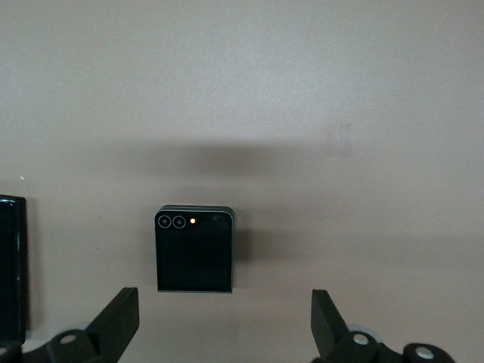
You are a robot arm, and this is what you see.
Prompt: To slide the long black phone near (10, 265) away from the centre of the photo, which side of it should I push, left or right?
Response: right

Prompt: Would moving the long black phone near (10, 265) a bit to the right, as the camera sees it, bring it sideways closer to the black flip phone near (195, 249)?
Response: yes

